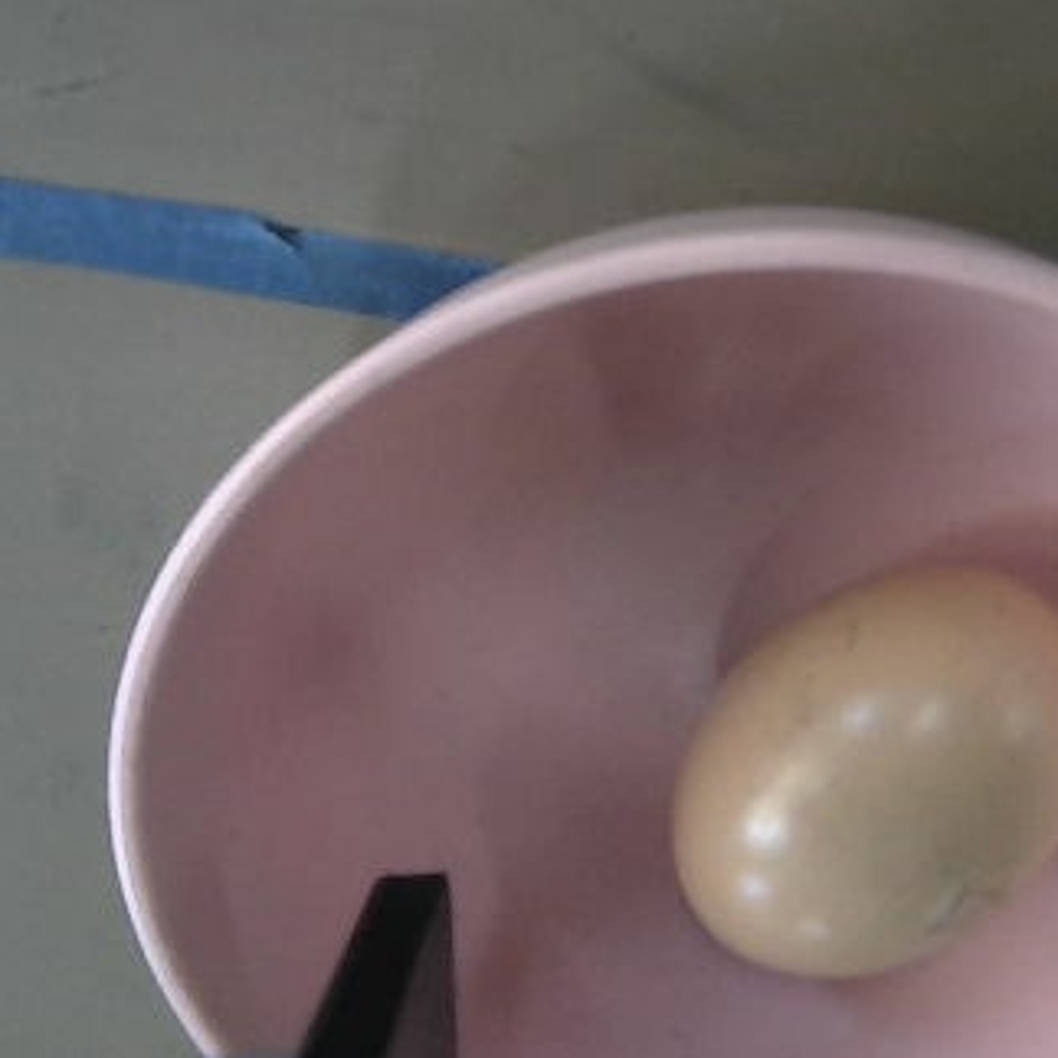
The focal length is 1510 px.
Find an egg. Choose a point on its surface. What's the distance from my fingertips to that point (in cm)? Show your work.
Where the fingertips would meet: pixel (800, 939), depth ≈ 16.0 cm
Egg: pixel (889, 758), depth ≈ 17.1 cm
Forward = object depth - fingertip depth = 17.1 - 16.0 = 1.1 cm
Right of the fingertips ≈ 1.1 cm
Down from the fingertips ≈ -1.7 cm
Distance = sqrt(forward^2 + right^2 + down^2) = sqrt(1.1^2 + 1.1^2 + (-1.7)^2) = 2.3 cm
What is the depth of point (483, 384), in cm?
17.0
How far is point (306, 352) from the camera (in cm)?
19.0
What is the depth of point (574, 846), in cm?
20.3
